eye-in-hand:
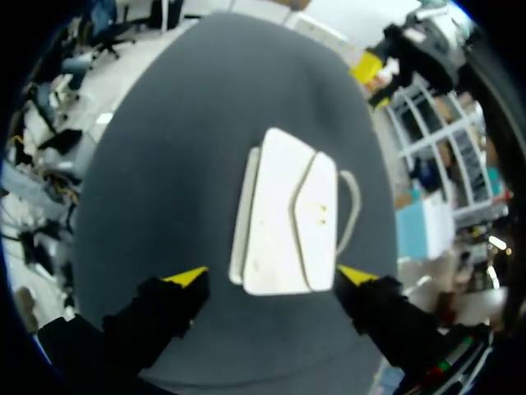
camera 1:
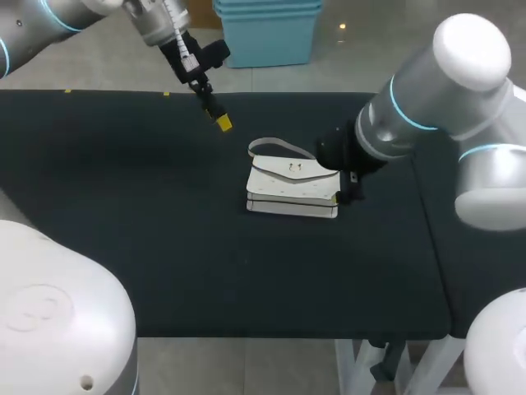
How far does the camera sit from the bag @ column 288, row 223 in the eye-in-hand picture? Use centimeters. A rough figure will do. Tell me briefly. It's 20 centimeters away.
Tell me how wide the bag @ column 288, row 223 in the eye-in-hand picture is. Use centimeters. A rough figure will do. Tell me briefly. 14 centimeters
